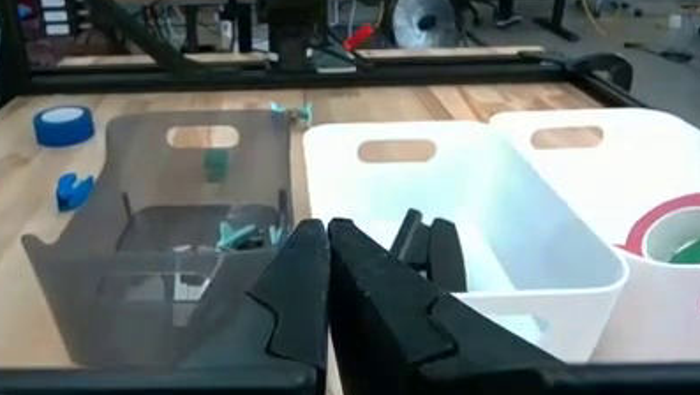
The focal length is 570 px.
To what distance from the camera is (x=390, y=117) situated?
66.2 cm

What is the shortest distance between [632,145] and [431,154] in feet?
0.515

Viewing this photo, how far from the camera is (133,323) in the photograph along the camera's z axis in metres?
0.290

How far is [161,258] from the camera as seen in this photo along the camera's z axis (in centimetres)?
27.4

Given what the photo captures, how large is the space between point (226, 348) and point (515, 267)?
34.4 centimetres

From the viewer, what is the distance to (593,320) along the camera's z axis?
0.265m

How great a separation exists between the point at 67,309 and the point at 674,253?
13.09 inches

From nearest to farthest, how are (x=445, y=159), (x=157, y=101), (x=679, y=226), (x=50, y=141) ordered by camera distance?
(x=679, y=226), (x=445, y=159), (x=50, y=141), (x=157, y=101)

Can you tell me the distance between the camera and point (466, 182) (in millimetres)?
437

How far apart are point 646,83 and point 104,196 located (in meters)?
3.753

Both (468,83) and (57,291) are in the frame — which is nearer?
(57,291)

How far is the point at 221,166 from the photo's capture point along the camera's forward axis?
456 mm

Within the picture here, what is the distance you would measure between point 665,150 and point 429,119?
10.17 inches

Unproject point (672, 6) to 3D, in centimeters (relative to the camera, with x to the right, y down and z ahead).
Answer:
(224.4, -134.7, 418.3)

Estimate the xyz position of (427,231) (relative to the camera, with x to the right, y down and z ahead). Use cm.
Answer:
(4.9, 2.2, 38.3)

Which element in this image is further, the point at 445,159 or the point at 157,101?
the point at 157,101

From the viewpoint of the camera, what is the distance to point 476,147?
427 millimetres

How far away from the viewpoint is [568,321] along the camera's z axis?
26.2 centimetres

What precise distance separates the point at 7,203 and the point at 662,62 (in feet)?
14.021

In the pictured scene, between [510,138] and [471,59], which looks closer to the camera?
[510,138]

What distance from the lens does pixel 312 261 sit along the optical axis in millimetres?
86

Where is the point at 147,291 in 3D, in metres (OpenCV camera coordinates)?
(-0.102, 0.048, 0.282)

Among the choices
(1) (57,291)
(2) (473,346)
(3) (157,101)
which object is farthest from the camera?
(3) (157,101)
